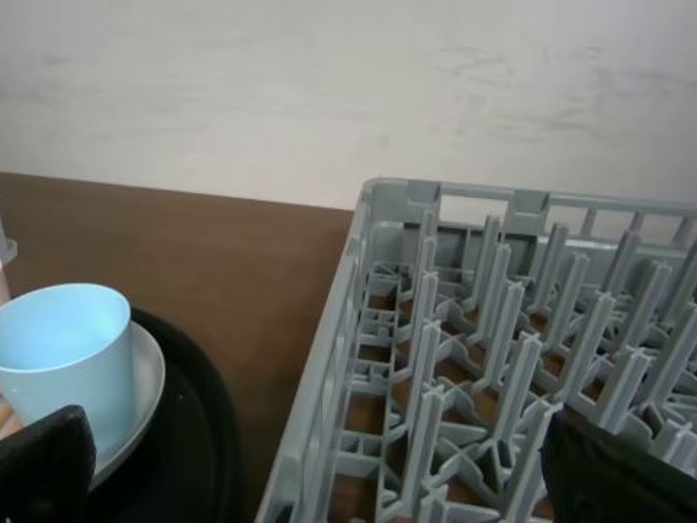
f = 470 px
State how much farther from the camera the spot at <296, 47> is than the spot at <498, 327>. 23.0 centimeters
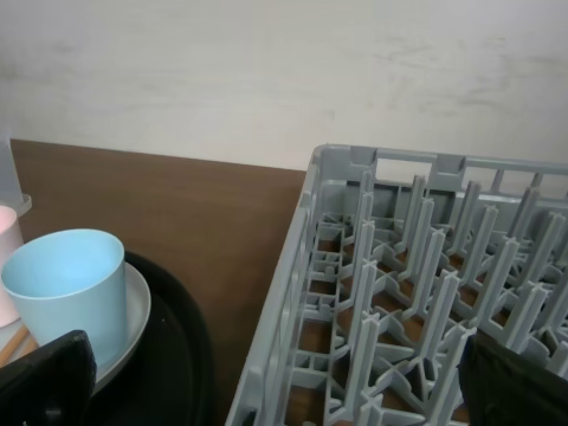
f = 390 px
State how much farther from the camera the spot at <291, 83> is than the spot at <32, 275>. 31.1 centimeters
